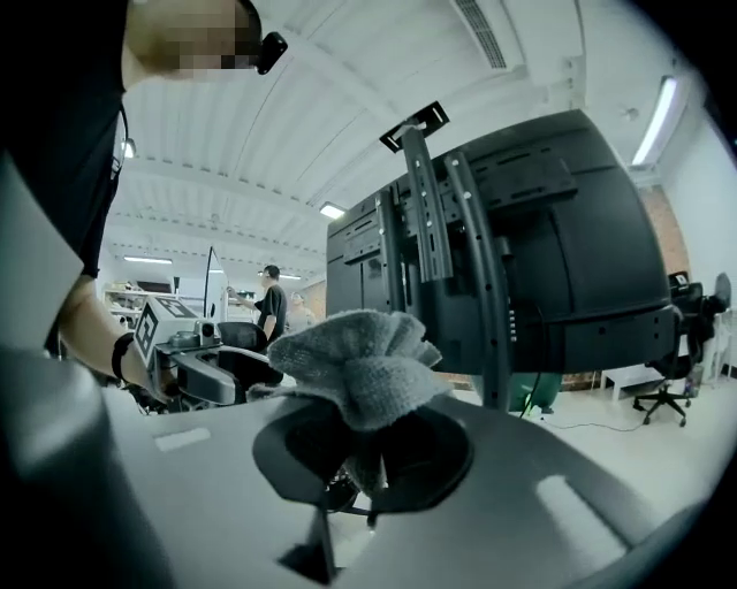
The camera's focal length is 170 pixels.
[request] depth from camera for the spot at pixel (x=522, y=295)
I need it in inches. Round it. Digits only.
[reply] 12
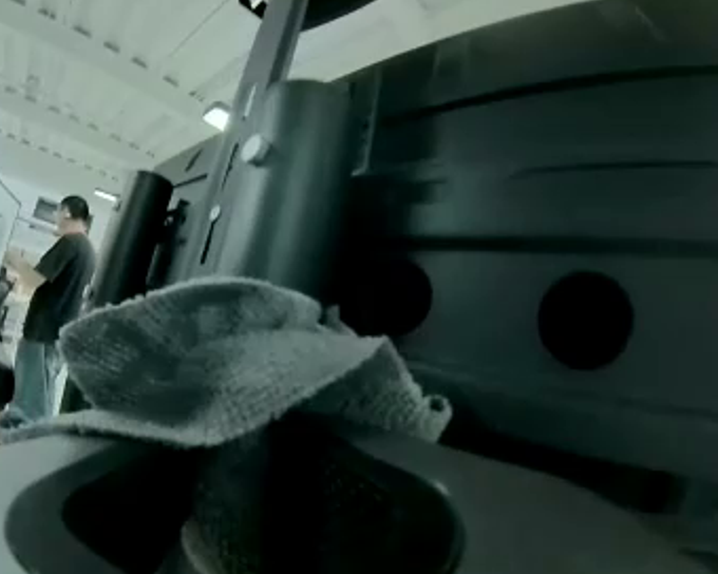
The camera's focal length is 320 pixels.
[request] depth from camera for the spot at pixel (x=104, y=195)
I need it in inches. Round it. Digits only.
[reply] 128
